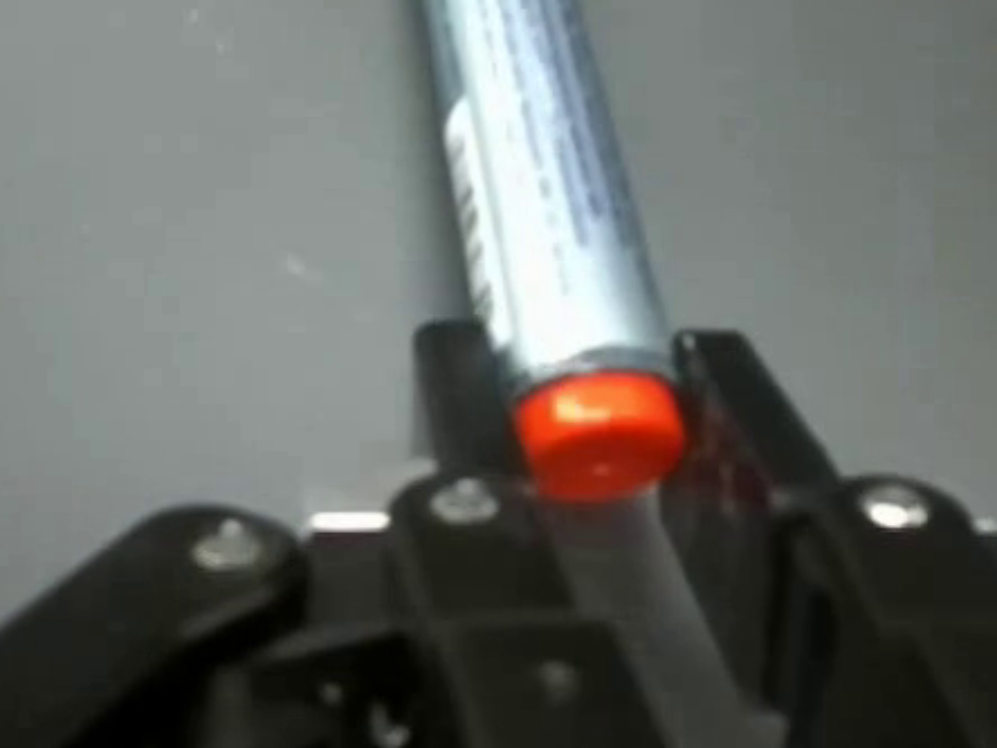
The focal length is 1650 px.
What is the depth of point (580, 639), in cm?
10.3
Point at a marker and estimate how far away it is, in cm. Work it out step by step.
Pixel: (533, 59)
Edge pixels: (433, 91), (592, 52)
Size in the image = sqrt((592 - 433)^2 + (91 - 52)^2) = 164 px
Actual size ≈ 1.9 cm
Depth = focal length * actual size / size in the image = 1650 * 1.9 / 164 = 19.1 cm
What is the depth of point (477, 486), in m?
0.131
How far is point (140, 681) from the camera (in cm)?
10.5
